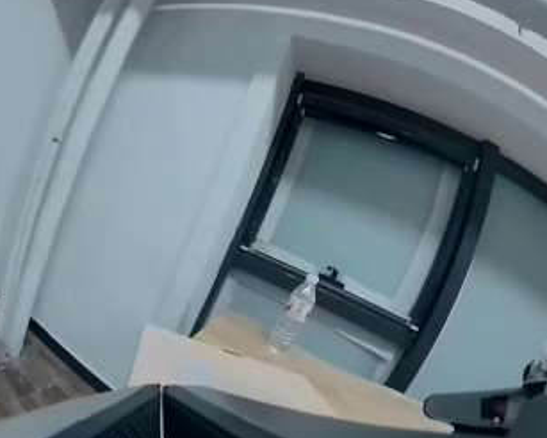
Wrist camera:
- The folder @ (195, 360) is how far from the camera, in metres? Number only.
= 0.362
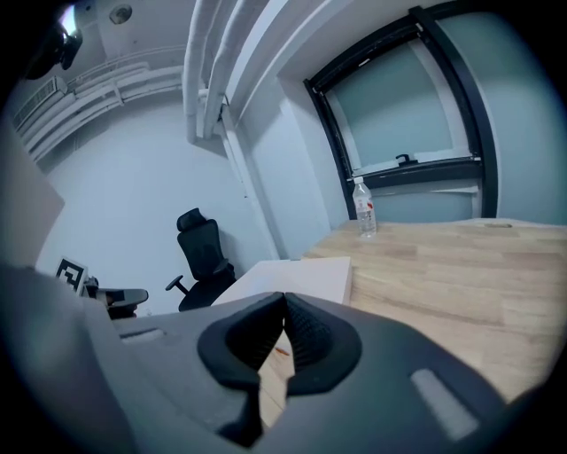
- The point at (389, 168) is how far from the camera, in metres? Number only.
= 0.690
